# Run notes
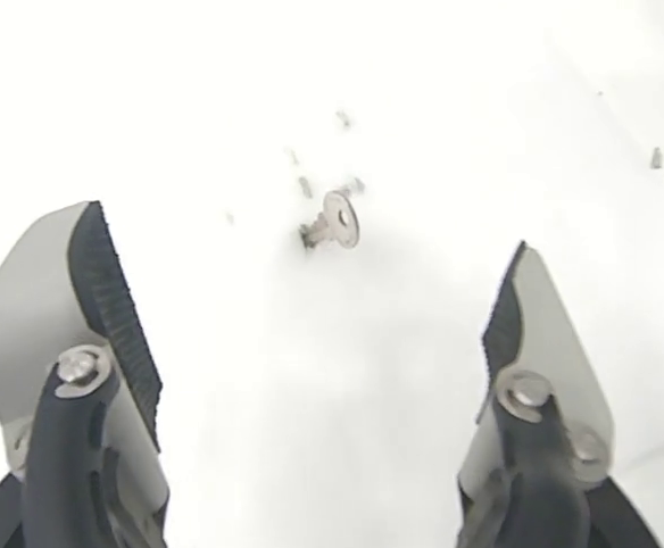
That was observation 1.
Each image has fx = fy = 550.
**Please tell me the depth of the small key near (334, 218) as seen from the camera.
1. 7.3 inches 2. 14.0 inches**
1. 7.3 inches

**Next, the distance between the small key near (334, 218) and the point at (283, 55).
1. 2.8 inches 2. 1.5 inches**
1. 2.8 inches

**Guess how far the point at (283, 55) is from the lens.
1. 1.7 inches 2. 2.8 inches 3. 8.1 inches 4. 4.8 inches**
3. 8.1 inches

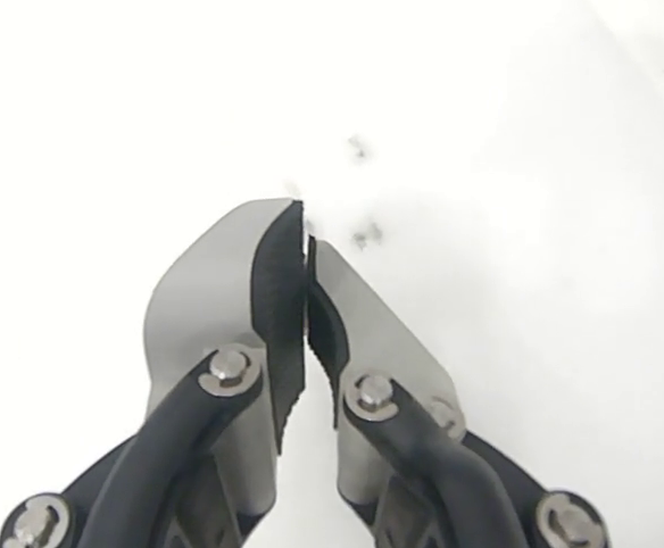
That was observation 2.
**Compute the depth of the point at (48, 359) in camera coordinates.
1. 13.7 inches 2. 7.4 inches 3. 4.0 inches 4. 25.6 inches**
2. 7.4 inches

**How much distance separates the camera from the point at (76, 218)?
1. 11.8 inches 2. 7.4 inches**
2. 7.4 inches

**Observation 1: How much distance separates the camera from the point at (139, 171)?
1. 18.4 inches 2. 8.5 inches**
2. 8.5 inches

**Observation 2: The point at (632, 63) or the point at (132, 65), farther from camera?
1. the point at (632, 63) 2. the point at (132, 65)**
2. the point at (132, 65)

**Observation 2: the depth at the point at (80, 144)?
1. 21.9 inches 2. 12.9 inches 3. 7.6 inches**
3. 7.6 inches

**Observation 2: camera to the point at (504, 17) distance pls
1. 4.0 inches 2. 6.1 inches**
2. 6.1 inches

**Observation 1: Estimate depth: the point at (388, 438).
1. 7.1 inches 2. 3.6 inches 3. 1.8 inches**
1. 7.1 inches

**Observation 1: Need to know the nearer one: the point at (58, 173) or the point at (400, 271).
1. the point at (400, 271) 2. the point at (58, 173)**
1. the point at (400, 271)

